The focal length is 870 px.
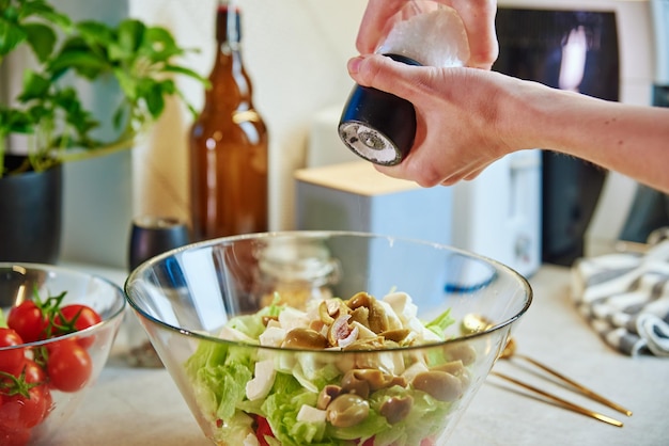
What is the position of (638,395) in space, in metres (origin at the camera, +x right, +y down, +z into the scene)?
(0.37, 0.21, 1.07)

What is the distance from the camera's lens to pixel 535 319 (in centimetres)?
135

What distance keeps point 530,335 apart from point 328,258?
337 millimetres

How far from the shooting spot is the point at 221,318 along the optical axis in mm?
974

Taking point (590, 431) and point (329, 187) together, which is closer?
point (590, 431)

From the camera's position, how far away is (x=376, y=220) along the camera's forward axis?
50.9 inches

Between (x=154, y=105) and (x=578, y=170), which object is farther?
(x=578, y=170)

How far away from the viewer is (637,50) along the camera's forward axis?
5.08 ft

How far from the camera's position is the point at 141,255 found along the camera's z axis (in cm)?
114

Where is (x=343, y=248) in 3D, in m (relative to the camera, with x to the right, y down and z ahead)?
(0.01, 0.03, 1.06)

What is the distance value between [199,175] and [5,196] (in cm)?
30

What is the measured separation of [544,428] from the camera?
96cm

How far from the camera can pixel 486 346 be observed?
71cm

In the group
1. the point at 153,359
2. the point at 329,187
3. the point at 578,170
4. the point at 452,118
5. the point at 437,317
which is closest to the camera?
the point at 452,118

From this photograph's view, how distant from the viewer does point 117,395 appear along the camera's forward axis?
103 cm

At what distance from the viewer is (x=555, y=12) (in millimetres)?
1591

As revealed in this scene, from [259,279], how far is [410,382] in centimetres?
48

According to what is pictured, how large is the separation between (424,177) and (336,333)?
0.57 feet

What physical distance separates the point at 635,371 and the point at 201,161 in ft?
2.31

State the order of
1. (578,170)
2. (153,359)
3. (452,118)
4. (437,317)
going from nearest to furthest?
1. (452,118)
2. (437,317)
3. (153,359)
4. (578,170)

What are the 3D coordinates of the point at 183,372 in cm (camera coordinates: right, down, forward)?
(-13, 13, 75)

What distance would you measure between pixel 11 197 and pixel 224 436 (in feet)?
1.97

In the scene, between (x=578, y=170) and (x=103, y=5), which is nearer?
(x=103, y=5)
